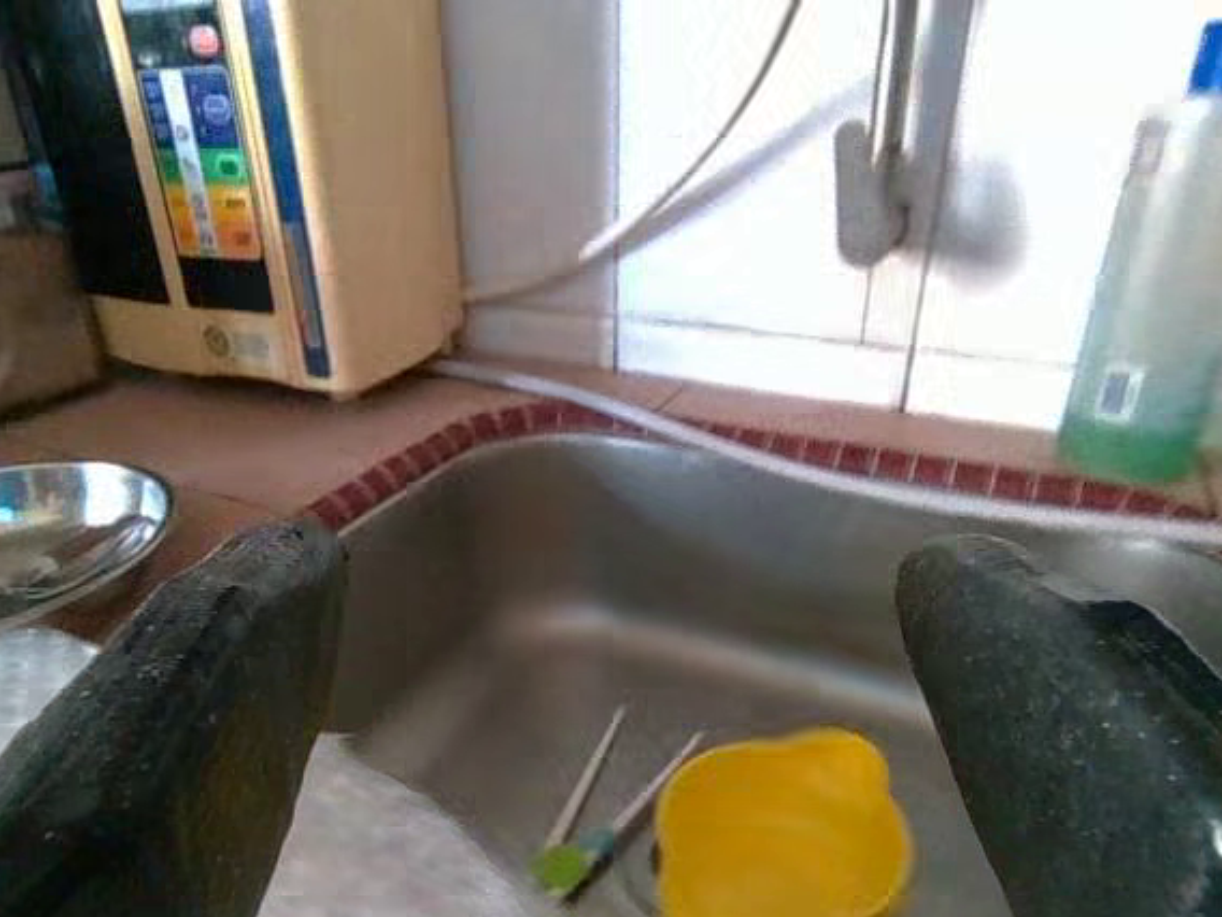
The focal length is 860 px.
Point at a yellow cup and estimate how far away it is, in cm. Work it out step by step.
Position in the image: (782, 851)
Opposite edges: (658, 859), (913, 852)
Apparent span = √((913 - 658)² + (859 - 852)²) = 255 px
Physical span ≈ 11.1 cm
Distance = focal length × physical span / apparent span = 860 × 11.1 / 255 = 37.4 cm
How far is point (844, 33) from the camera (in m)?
0.46
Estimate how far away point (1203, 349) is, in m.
0.40
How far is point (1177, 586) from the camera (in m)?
0.39
